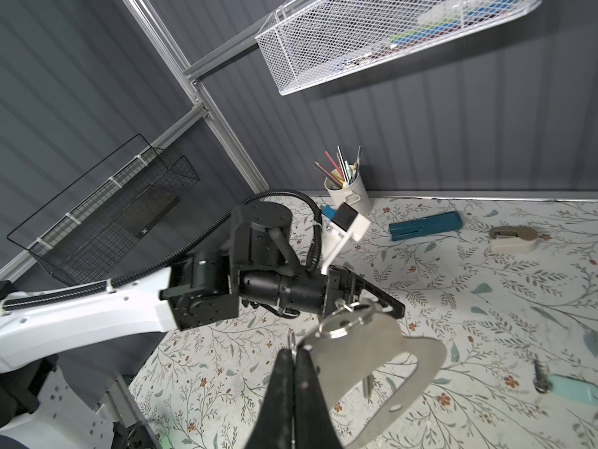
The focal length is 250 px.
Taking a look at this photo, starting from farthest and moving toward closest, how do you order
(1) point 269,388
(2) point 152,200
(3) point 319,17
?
(2) point 152,200 > (3) point 319,17 > (1) point 269,388

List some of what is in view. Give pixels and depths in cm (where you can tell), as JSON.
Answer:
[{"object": "silver split ring", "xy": [345, 324]}, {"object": "plate", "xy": [574, 388], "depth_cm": 32.4}, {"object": "keyring", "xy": [369, 350]}, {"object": "dark-teal case", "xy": [425, 225], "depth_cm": 54.6}, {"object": "small key shaft", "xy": [366, 384]}]

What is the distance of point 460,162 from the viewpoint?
1.859 ft

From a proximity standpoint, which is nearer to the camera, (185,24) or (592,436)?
(592,436)

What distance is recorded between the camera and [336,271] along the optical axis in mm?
312

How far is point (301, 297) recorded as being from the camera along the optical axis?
314 mm

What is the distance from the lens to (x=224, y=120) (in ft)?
2.87

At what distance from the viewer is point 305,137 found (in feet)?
2.45

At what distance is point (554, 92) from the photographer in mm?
406

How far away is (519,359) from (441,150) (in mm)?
392

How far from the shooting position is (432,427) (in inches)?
14.27

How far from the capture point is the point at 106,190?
0.65m

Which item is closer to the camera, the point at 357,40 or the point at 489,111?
the point at 357,40

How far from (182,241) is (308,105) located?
561 millimetres

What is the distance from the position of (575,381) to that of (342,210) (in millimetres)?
355

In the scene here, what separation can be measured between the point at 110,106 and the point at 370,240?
0.75 meters

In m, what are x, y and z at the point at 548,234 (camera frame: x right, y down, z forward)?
(0.440, 0.016, 0.451)

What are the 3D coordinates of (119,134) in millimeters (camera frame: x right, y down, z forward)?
(-489, -230, 669)
